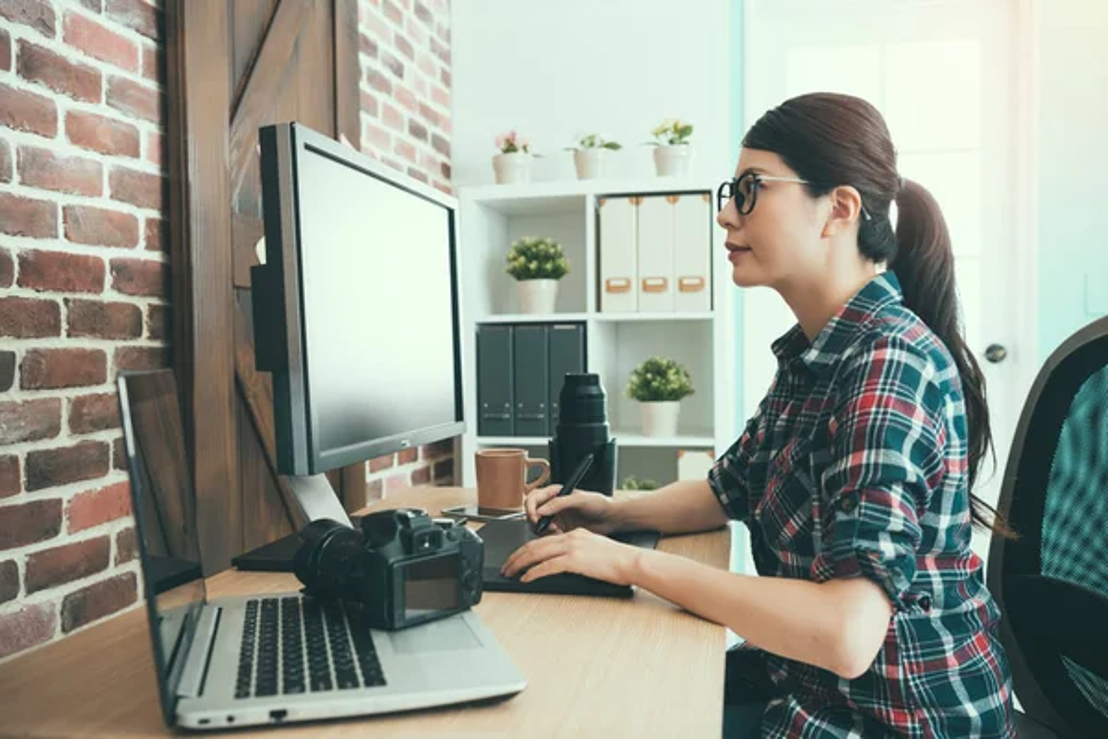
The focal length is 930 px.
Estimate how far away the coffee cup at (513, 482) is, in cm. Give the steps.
Edges: (475, 475), (549, 475)
Real span ~ 12.4 cm
Span in pixels = 549 - 475 = 74 px
Depth = focal length * real span / span in pixels = 930 * 12.4 / 74 = 155.8 cm
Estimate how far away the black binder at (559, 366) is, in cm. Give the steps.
Edges: (553, 323), (553, 435)
Real span ~ 32.8 cm
Span in pixels = 435 - 323 = 112 px
Depth = focal length * real span / span in pixels = 930 * 32.8 / 112 = 272.4 cm
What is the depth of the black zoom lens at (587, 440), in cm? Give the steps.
Edges: (585, 373), (585, 491)
Real span ~ 19.0 cm
Span in pixels = 491 - 373 = 118 px
Depth = focal length * real span / span in pixels = 930 * 19.0 / 118 = 149.7 cm
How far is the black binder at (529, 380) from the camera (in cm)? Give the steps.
Edges: (529, 324), (531, 437)
Real span ~ 33.1 cm
Span in pixels = sqrt((531 - 529)**2 + (437 - 324)**2) = 113 px
Depth = focal length * real span / span in pixels = 930 * 33.1 / 113 = 272.4 cm
